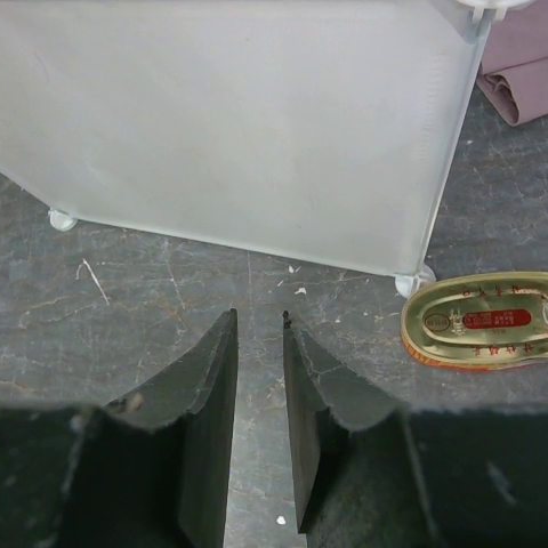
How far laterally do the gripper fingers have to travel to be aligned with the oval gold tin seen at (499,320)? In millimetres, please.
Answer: right: 188 millimetres
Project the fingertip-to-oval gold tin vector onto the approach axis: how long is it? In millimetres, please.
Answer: roughly 112 millimetres
